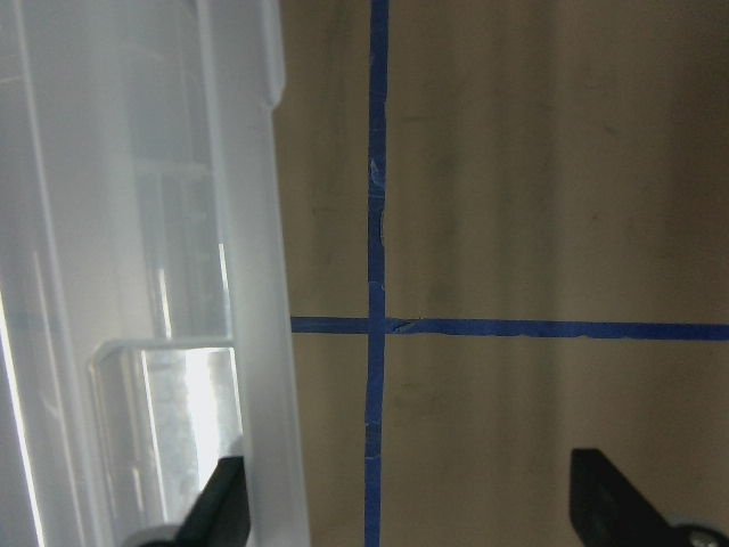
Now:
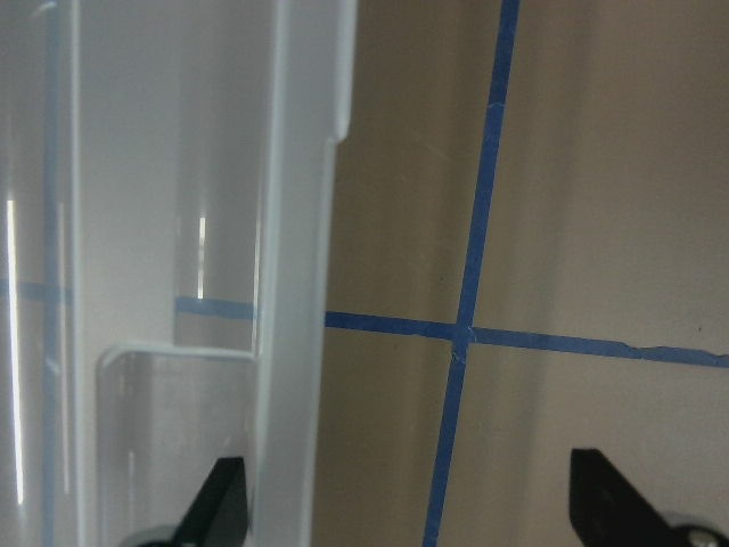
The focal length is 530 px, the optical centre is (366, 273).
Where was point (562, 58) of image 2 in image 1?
out of view
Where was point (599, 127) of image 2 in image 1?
out of view
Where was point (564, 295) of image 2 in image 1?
out of view
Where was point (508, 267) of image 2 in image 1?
out of view
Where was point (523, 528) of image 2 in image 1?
out of view
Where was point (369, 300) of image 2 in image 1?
[681, 307]
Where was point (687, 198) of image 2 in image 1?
out of view
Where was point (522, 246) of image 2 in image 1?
out of view
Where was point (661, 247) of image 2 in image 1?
out of view
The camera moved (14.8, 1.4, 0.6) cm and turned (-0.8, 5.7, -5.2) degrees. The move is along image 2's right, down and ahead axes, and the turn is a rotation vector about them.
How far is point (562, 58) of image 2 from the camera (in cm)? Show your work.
Same point in image 1: out of view, so can't triangulate
Depth ≈ 30.2 cm
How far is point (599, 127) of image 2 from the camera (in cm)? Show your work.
Same point in image 1: out of view, so can't triangulate
Depth ≈ 30.9 cm
